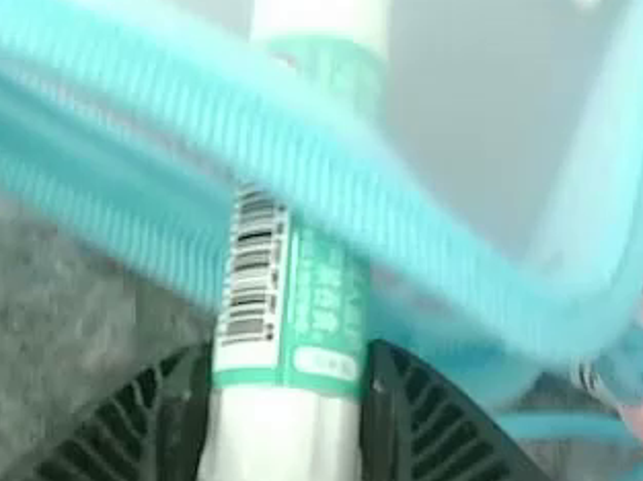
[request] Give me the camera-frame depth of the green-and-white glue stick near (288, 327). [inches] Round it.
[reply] about 5 inches
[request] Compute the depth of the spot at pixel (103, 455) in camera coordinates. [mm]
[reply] about 110 millimeters
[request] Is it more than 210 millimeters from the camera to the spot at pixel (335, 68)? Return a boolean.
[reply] false
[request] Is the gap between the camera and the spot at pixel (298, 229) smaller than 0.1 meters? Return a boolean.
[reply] false
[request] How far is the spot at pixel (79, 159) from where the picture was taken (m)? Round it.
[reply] about 0.16 meters
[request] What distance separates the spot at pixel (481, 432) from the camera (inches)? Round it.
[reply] about 4 inches
